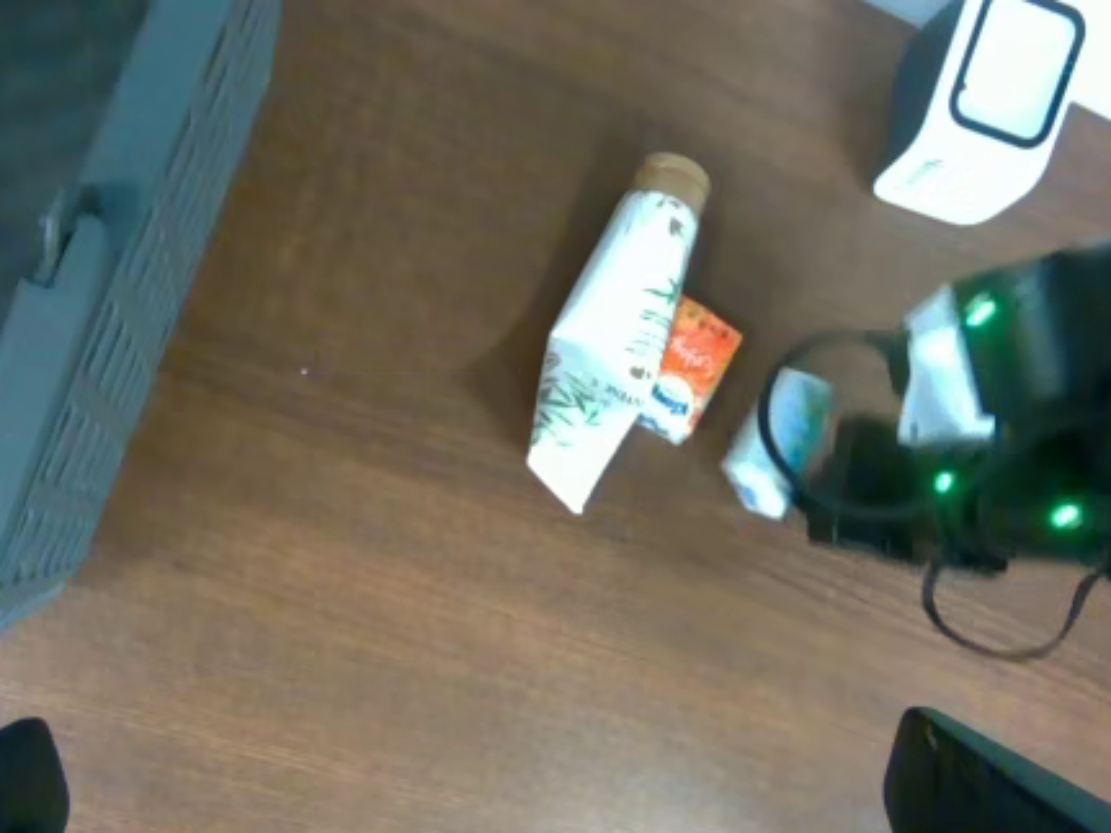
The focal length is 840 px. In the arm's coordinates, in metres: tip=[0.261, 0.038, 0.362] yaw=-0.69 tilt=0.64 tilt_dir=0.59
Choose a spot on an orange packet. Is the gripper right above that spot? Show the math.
Orange packet: pixel (705, 339)
Going straight down, the gripper lands at: (337, 628)
Error right in the picture ≈ 0.207 m
Error up in the picture ≈ 0.170 m
Picture right, in the arm's axes = (cos(yaw), sin(yaw)) = (cos(-0.69), sin(-0.69)) = (0.771, -0.637)
Picture up, in the arm's axes = (-sin(yaw), cos(yaw)) = (0.637, 0.771)
Move = error right * picture right + error up * picture up = 0.207 * (0.771, -0.637) + 0.170 * (0.637, 0.771) = (0.268, -0.001) m
Goal = tip + move = (0.261, 0.038) + (0.268, -0.001) = (0.529, 0.037) m
Length of the move = sqrt(0.268^2 + (-0.001)^2) = 0.268 m
Lined up (within 0.02 m)? 0.268 >= 0.02, so no
